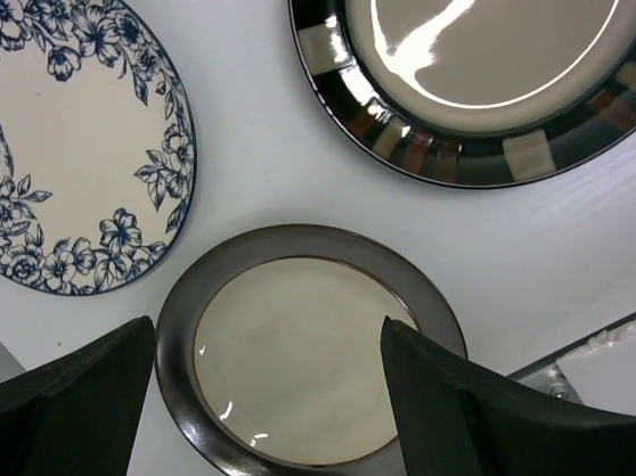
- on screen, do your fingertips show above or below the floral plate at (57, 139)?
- Below.
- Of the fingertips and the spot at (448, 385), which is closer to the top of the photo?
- The fingertips.
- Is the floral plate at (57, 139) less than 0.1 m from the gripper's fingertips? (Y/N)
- N.
